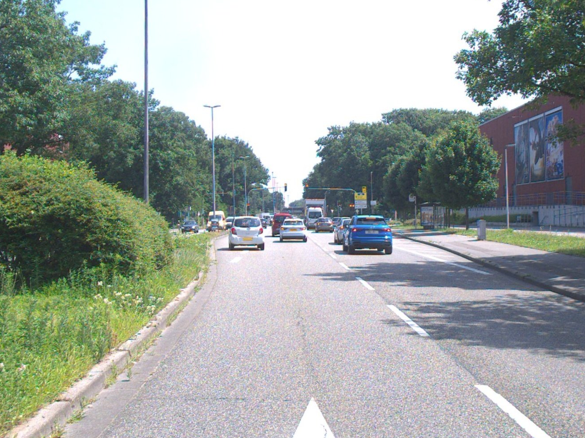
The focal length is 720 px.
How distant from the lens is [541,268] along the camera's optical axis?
19.6m

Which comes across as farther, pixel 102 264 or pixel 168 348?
pixel 102 264

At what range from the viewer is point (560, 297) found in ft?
45.5

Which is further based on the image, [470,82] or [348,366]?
[470,82]

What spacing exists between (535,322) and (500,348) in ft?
7.88

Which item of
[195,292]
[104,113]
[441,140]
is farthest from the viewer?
[441,140]

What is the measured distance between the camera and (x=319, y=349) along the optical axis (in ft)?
26.8

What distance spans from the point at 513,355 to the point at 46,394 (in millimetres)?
5063

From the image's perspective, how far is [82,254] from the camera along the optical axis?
424 inches

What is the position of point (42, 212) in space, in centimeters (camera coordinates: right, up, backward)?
(-367, 10, -1065)

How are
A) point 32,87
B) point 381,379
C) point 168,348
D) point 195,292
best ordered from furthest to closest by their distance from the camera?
1. point 32,87
2. point 195,292
3. point 168,348
4. point 381,379

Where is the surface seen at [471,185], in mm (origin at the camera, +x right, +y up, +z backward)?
(13360, 2428, -53371)

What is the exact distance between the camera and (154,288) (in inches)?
398

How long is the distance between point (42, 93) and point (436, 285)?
29728mm

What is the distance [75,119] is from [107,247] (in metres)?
33.6

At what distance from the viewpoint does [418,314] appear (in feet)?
36.7

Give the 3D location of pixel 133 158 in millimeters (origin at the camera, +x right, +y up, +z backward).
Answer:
(-17331, 6316, -78659)

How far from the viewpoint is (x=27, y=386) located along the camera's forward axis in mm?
5039

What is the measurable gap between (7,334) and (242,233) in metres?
26.5

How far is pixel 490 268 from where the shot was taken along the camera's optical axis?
846 inches

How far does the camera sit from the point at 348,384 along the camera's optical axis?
6538mm

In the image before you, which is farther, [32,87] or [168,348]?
[32,87]

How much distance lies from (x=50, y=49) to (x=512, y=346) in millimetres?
36305
